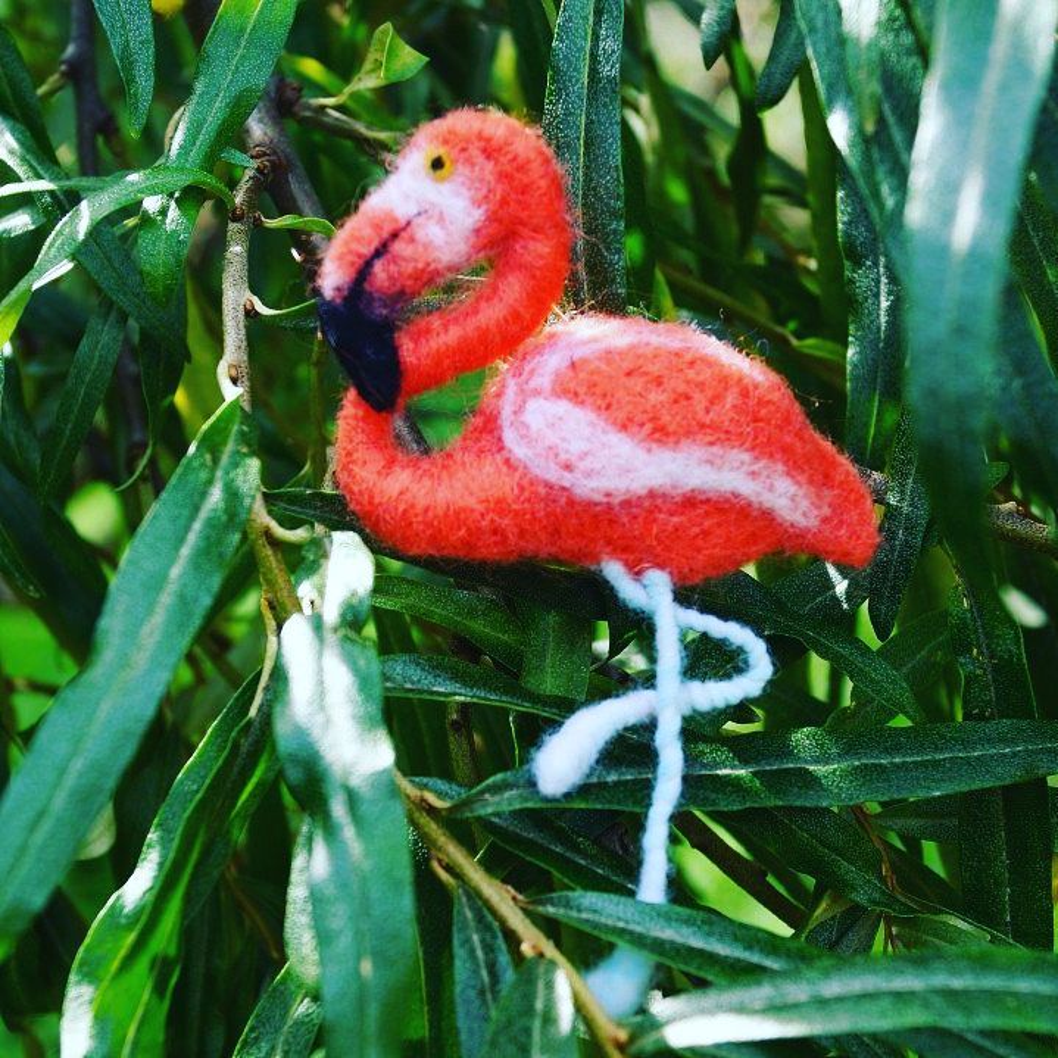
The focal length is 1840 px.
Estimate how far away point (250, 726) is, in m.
0.19
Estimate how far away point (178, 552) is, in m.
0.18
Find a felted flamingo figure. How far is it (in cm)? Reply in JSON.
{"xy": [570, 434], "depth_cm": 19.3}
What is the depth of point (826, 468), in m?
0.20
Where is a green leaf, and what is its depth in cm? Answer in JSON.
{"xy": [870, 328], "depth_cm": 22.8}
